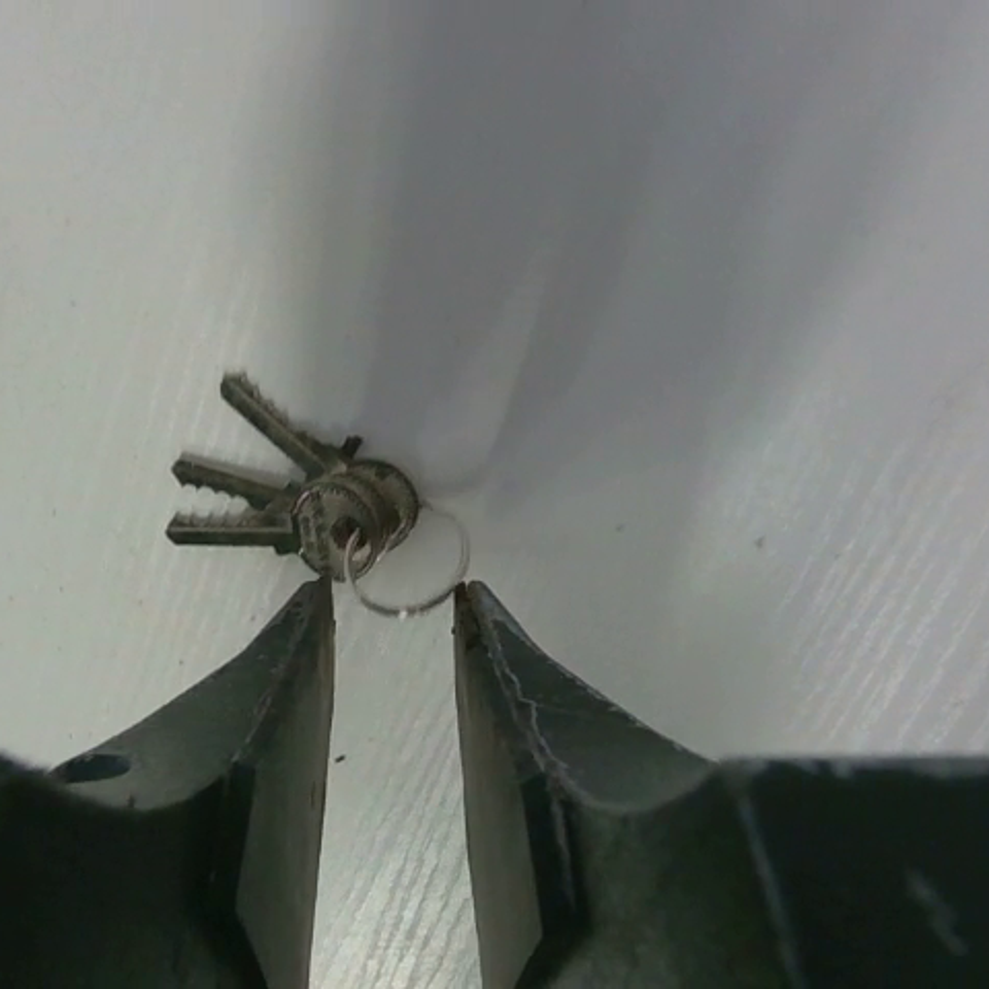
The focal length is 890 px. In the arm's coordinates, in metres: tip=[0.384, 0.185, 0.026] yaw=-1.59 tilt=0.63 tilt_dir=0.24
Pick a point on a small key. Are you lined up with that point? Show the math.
Small key: at (324, 514)
Spot straight below the gripper: (411, 559)
Error right in the picture ≈ -0.016 m
Error up in the picture ≈ 0.009 m
Picture right, in the arm's axes = (cos(yaw), sin(yaw)) = (cos(-1.59), sin(-1.59)) = (-0.019, -1.000)
Picture up, in the arm's axes = (-sin(yaw), cos(yaw)) = (1.000, -0.019)
Move = error right × picture right + error up × picture up = -0.016 × (-0.019, -1.000) + 0.009 × (1.000, -0.019) = (0.009, 0.016) m
Target = tip + move = (0.384, 0.185) + (0.009, 0.016) = (0.393, 0.201) m
Length of the move = √(0.009² + 0.016²) = 0.018 m
Lined up (within 0.02 m)? 0.018 < 0.02, so yes
